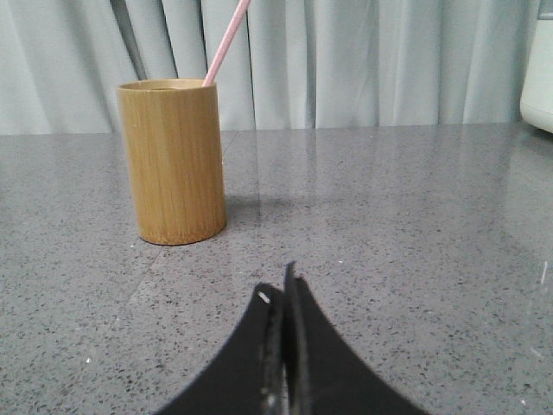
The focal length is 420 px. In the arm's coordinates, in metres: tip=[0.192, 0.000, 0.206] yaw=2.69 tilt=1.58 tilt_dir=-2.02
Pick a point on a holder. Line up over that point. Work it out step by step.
Holder: pixel (174, 161)
Where the gripper would land: below the picture
Gap right in the picture: about -0.086 m
Gap up in the picture: about 0.230 m
Picture right, in the arm's axes = (cos(yaw), sin(yaw)) = (cos(2.69), sin(2.69)) = (-0.900, 0.436)
Picture up, in the arm's axes = (-sin(yaw), cos(yaw)) = (-0.436, -0.900)
Move = gap right * picture right + gap up * picture up = -0.086 * (-0.900, 0.436) + 0.230 * (-0.436, -0.900) = (-0.023, -0.244) m
New position = tip + move = (0.192, 0.000) + (-0.023, -0.244) = (0.169, -0.244) m
Distance to move = sqrt((-0.023)^2 + (-0.244)^2) = 0.245 m
Lined up already (within 0.02 m)? 0.245 >= 0.02, so no
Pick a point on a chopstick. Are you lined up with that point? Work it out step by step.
Chopstick: pixel (225, 40)
Where the gripper would land: below the picture
Gap right in the picture: about -0.038 m
Gap up in the picture: about 0.263 m
Picture right, in the arm's axes = (cos(yaw), sin(yaw)) = (cos(2.69), sin(2.69)) = (-0.900, 0.436)
Picture up, in the arm's axes = (-sin(yaw), cos(yaw)) = (-0.436, -0.900)
Move = gap right * picture right + gap up * picture up = -0.038 * (-0.900, 0.436) + 0.263 * (-0.436, -0.900) = (-0.080, -0.253) m
New position = tip + move = (0.192, 0.000) + (-0.080, -0.253) = (0.112, -0.253) m
Distance to move = sqrt((-0.080)^2 + (-0.253)^2) = 0.265 m
Lined up (within 0.02 m)? 0.265 >= 0.02, so no
